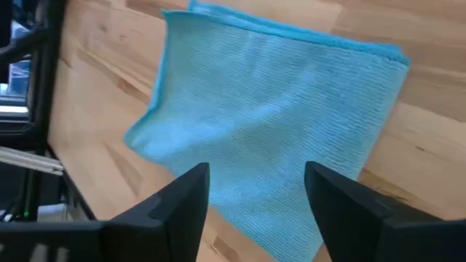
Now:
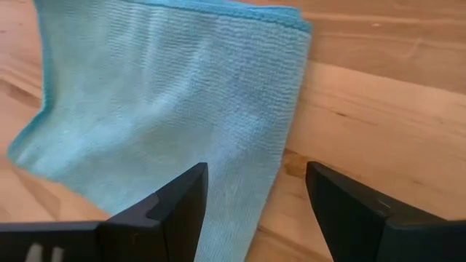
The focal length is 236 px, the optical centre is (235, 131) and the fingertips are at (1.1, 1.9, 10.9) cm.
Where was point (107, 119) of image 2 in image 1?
[211, 119]
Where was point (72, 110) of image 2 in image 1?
[180, 109]
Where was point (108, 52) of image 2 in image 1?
[220, 66]
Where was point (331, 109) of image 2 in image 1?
[411, 143]
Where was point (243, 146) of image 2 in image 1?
[330, 151]
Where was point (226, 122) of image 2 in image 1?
[319, 131]
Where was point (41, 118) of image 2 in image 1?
[152, 112]
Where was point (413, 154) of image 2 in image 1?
out of view
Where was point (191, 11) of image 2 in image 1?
[302, 41]
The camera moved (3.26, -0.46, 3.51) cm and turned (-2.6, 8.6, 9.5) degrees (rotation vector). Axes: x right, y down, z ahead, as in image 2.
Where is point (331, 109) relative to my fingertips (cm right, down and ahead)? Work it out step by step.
Same point in image 1: (411, 143)
Lens distortion: small
Without the rotation = (411, 143) rotated by (2.6, -8.6, -9.5) degrees = (360, 108)
Parallax in x = 360 - 331 = 29 px
Pixels from centre = 360 - 235 = 125 px
Depth = (focal length * move right - pixels from centre * move ahead) / parallax = (236 * 3.26 - 125 * 3.51) / 29 = (769.36 - 438.75) / 29 = 330.61 / 29 = 11.4 cm
Right of the camera = (x - centre x) * depth / focal length = (331 - 235) * 11.4 / 236 = 4.6 cm
Down from the camera = (y - centre y) * depth / focal length = (109 - 131) * 11.4 / 236 = -1.1 cm
Offset = (right, down, depth) - fingertips = (4.6, -1.1, 11.4) - (1.1, 1.9, 10.9) = (3.5, -3.0, 0.5) cm
If I closed now, would that point be between the fingertips? no
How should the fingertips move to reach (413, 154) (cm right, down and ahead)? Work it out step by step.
Same point in image 1: out of view, so can't triangulate
Depth by eye ~ 9.6 cm
Right of the camera = (x - centre x) * depth / focal length = (413 - 235) * 9.6 / 236 = 7.2 cm
Down from the camera = (y - centre y) * depth / focal length = (154 - 131) * 9.6 / 236 = 0.9 cm
Offset = (right, down, depth) - fingertips = (7.2, 0.9, 9.6) - (1.1, 1.9, 10.9) = (6.1, -1.0, -1.3) cm
If I closed now, would that point be between the fingertips? no
